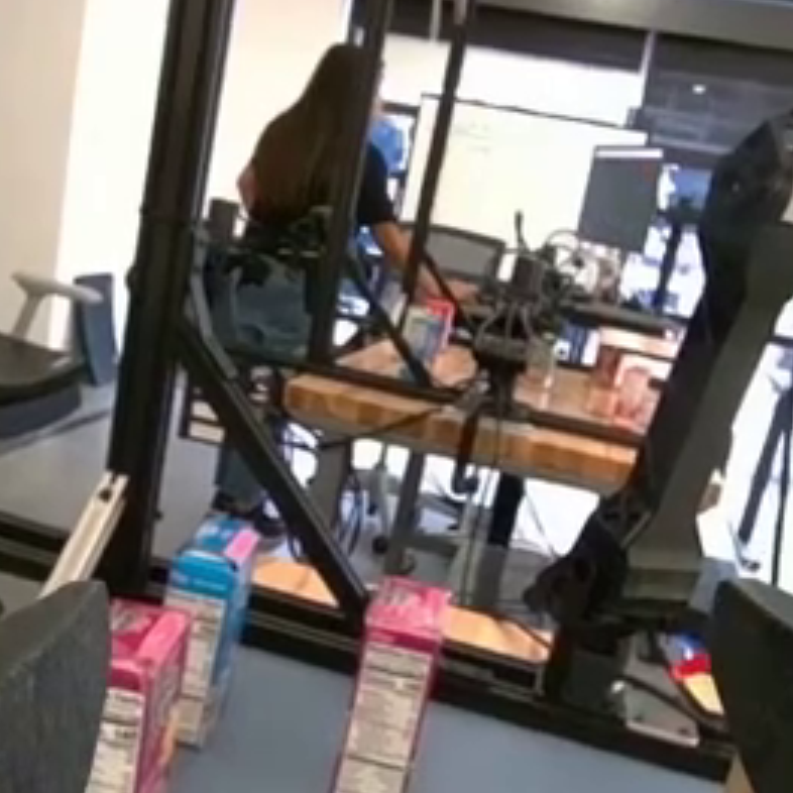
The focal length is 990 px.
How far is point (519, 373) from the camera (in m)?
1.87
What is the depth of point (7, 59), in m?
3.34
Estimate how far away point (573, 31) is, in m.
3.93
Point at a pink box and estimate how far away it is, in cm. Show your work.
Pixel: (413, 606)
Endpoints: (355, 691), (426, 705)
Apparent span = √((426 − 355)² + (705 − 691)²) = 72 px
Physical span ≈ 4.0 cm
Distance = focal length × physical span ÷ apparent span = 990 × 4.0 ÷ 72 = 55.0 cm
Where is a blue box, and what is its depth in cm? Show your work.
Pixel: (210, 579)
Endpoints: (178, 740), (223, 517)
Apparent span = √((223 − 178)² + (740 − 517)²) = 227 px
Physical span ≈ 13.7 cm
Distance = focal length × physical span ÷ apparent span = 990 × 13.7 ÷ 227 = 59.7 cm
